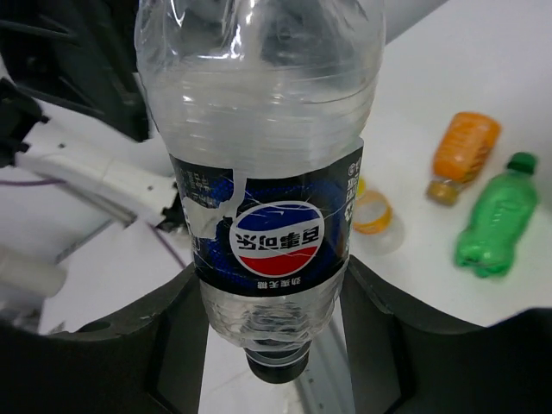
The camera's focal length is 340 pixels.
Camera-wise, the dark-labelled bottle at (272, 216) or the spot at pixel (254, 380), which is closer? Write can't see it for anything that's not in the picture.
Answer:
The dark-labelled bottle at (272, 216)
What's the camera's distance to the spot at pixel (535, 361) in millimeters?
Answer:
~37 millimeters
